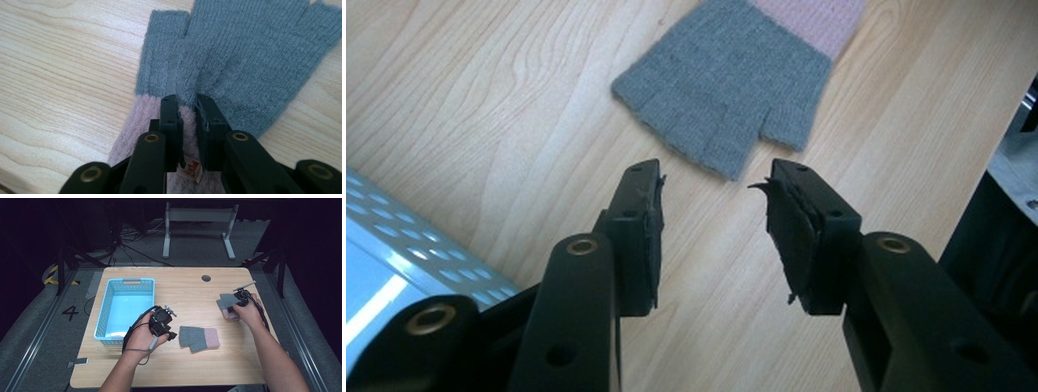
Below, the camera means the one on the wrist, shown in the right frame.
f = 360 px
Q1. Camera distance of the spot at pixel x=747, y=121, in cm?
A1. Around 21.7 centimetres.

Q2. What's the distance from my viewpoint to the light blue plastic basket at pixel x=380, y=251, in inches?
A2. Around 4.3 inches.

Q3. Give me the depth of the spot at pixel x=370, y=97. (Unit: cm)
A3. It's about 19.4 centimetres away.

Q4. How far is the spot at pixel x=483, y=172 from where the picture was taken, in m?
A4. I'd say 0.195 metres.

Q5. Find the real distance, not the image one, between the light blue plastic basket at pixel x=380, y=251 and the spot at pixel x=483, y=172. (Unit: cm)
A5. Looks like 9.4 centimetres.

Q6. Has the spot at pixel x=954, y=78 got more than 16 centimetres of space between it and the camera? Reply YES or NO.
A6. YES.

